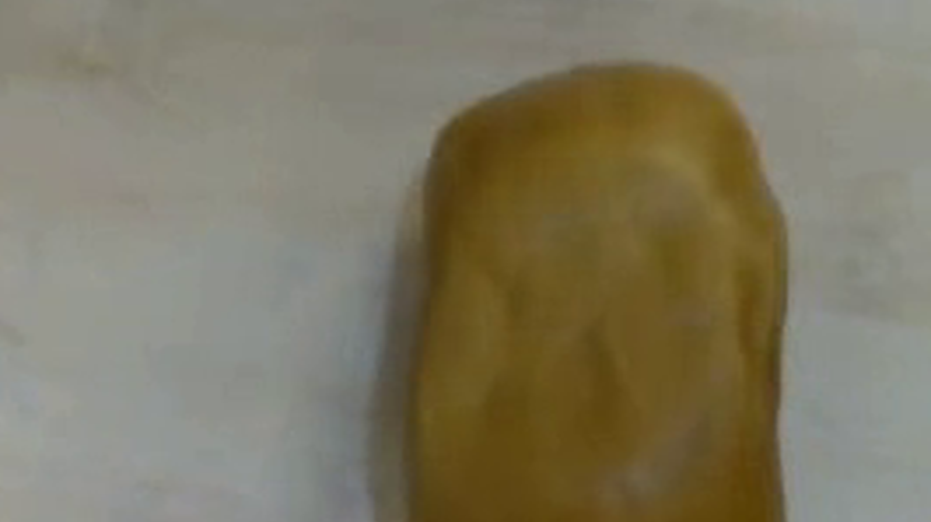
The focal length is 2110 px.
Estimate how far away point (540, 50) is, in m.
0.359
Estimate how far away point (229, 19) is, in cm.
36.7
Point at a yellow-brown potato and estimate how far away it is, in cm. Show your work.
Position in the image: (607, 261)
Edges: (415, 377), (779, 381)
Size in the image = sqrt((779 - 415)**2 + (381 - 377)**2) = 364 px
Real size ~ 5.2 cm
Depth = focal length * real size / size in the image = 2110 * 5.2 / 364 = 30.1 cm
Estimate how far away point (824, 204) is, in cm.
34.8
